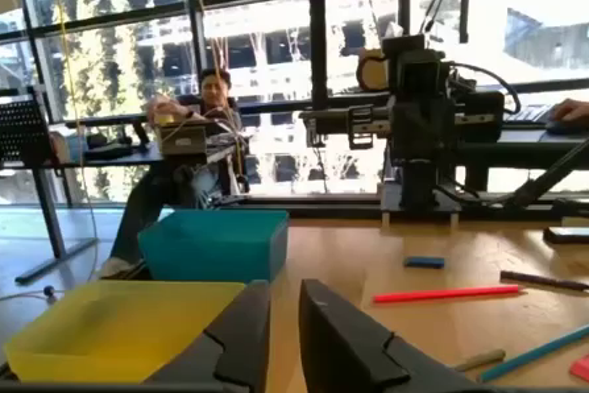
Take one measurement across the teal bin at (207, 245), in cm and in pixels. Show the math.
Actual size ≈ 20.2 cm
Opposite edges: (140, 245), (286, 245)
Apparent size = 286 − 140 = 146 px
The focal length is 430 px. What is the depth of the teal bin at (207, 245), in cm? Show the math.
Distance from the camera = focal length × actual size / apparent size = 430 × 20.2 / 146 = 59.5 cm
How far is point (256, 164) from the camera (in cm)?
360.9
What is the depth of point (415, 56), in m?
0.563
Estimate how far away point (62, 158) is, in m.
2.386
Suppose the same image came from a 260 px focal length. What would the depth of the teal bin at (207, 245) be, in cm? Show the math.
Distance from the camera = focal length × actual size / apparent size = 260 × 20.2 / 146 = 36.0 cm
